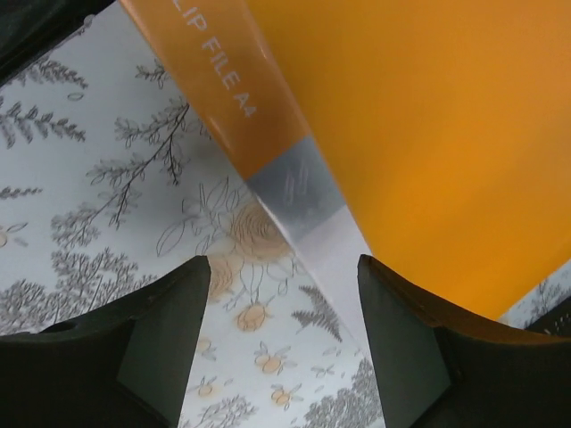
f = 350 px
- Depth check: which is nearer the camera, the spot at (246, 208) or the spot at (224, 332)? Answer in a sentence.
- The spot at (246, 208) is closer to the camera.
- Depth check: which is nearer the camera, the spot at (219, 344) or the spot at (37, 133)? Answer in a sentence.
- The spot at (37, 133) is closer to the camera.
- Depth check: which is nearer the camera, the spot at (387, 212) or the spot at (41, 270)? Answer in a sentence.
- The spot at (41, 270) is closer to the camera.
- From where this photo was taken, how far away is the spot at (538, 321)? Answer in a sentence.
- Its depth is about 12.3 inches.
